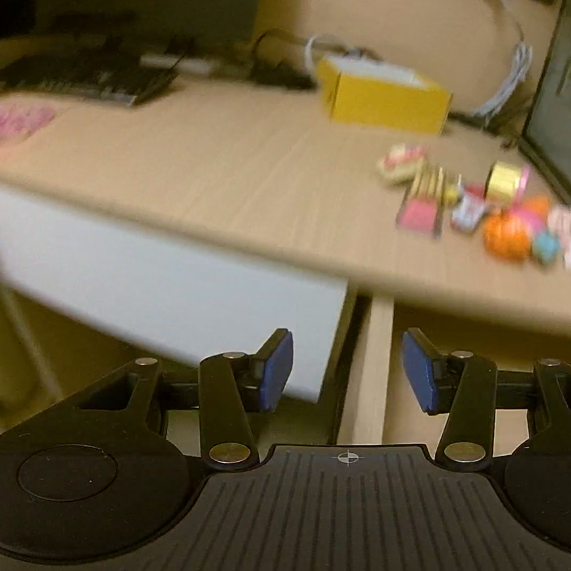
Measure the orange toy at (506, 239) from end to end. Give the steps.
Actual size ≈ 3.9 cm
Endpoints: (501, 257), (515, 215)
Size in pixels = √((515 − 501)² + (257 − 215)²) = 44 px
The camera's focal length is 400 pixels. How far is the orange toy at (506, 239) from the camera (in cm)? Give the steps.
Distance = focal length × actual size / size in pixels = 400 × 3.9 / 44 = 35.5 cm
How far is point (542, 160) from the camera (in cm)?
57.8
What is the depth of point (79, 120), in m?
0.427
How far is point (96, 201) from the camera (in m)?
0.295
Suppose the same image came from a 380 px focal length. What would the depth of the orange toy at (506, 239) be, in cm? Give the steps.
Distance = focal length × actual size / size in pixels = 380 × 3.9 / 44 = 33.7 cm
